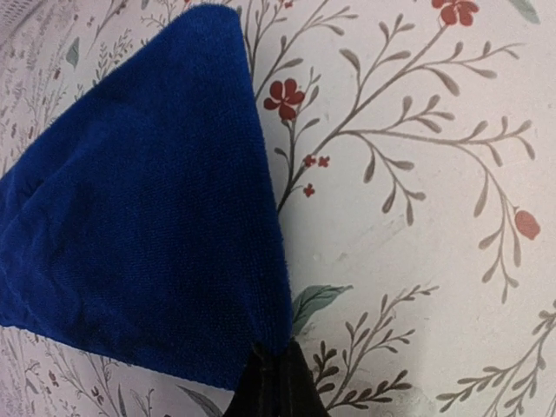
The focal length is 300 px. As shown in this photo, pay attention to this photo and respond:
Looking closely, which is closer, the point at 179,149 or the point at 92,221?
the point at 179,149

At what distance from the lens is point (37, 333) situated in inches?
6.60

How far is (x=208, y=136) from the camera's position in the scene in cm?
10.2

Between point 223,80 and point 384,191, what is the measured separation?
6.8cm

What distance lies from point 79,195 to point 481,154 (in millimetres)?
176

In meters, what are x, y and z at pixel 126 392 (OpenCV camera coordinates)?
(-0.085, 0.108, 0.131)

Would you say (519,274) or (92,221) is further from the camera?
(92,221)

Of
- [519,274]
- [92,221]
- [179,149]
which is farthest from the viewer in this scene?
[92,221]

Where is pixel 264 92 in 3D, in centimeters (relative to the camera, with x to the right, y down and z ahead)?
(-0.4, -4.1, 10.3)

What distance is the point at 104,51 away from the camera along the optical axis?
0.146 meters

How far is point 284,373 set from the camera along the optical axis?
0.072 meters

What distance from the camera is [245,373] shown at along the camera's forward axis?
0.235ft

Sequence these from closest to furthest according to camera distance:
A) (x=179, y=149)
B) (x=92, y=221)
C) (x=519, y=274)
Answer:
(x=519, y=274) < (x=179, y=149) < (x=92, y=221)

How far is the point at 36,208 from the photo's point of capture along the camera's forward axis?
148 millimetres

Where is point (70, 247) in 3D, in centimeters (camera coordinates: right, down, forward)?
(-11.2, 2.4, 13.4)

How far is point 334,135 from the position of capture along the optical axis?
0.305 ft

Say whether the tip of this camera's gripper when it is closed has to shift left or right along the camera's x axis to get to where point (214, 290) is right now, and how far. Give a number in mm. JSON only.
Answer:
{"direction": "left", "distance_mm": 23}

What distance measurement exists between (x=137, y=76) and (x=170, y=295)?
10.0 centimetres

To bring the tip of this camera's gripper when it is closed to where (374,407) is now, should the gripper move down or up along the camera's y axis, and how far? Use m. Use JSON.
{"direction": "down", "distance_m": 0.020}

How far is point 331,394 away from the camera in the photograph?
90 mm

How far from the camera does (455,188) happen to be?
7.8 centimetres

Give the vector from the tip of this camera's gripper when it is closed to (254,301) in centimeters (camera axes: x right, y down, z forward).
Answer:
(-0.7, -1.9, 0.2)

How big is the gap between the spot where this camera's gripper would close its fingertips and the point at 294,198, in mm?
54

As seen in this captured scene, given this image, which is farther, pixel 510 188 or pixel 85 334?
pixel 85 334

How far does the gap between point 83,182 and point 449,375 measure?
0.589 ft

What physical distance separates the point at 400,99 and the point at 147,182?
101 millimetres

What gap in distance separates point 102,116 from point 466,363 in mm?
186
